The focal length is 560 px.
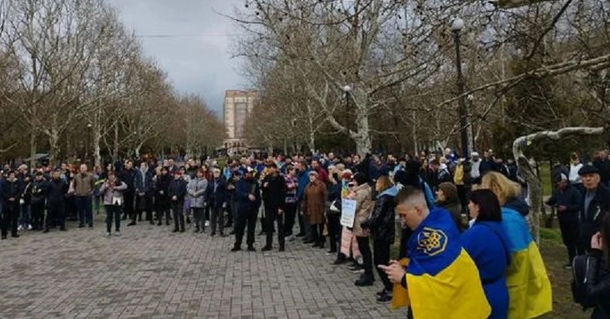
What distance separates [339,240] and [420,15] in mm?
4847

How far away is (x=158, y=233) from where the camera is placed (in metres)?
15.7

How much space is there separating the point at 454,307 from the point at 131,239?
500 inches

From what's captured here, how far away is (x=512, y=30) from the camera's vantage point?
28.2ft

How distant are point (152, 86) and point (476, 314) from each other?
1748 inches

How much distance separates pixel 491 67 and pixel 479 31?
9.74m

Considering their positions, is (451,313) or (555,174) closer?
(451,313)

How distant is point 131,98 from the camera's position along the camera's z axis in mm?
42047

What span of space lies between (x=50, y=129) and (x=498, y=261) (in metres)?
35.0

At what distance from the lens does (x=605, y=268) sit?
3.79m

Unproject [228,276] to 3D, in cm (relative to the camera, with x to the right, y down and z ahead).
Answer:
(-134, 205, 984)

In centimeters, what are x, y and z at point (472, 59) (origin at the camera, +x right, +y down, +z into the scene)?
(423, -252, 1417)

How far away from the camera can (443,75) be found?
23.2 metres

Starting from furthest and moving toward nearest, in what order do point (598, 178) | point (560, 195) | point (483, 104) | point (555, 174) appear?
point (483, 104) → point (555, 174) → point (560, 195) → point (598, 178)

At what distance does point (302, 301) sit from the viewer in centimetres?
801

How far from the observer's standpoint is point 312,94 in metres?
27.9

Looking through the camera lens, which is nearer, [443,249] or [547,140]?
[443,249]

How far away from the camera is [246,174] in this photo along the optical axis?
12.7 metres

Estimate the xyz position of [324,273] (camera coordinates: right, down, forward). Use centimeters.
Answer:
(34, 202, 996)

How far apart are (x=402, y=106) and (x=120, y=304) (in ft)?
19.1

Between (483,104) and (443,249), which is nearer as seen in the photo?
(443,249)

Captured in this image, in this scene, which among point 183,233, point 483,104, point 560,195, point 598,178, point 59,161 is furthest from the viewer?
point 59,161

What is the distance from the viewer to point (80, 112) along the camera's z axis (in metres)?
36.2
